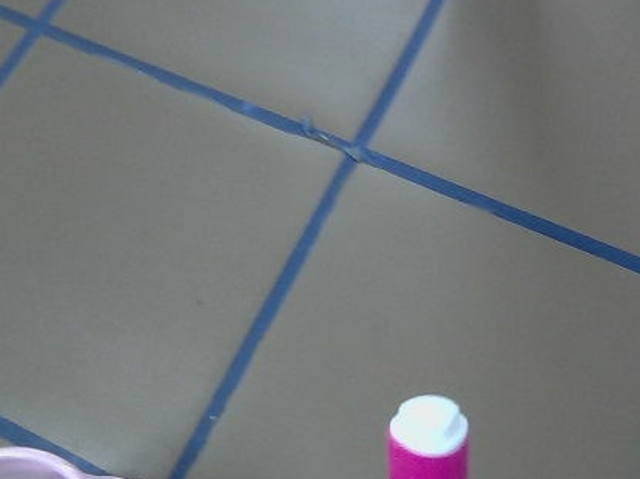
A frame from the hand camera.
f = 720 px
point <545, 77> depth:
18.2 inches
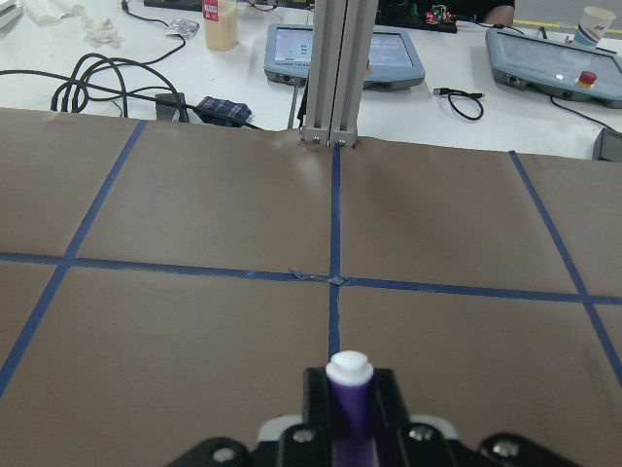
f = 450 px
point <536, 429> depth:
13.3 inches
